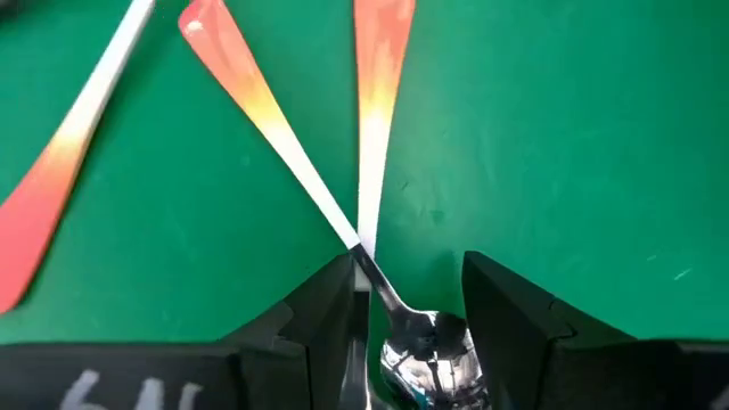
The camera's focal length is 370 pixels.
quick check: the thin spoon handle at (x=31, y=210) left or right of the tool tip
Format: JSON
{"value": "left"}
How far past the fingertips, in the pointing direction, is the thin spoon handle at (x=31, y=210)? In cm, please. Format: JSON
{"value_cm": 1.0}
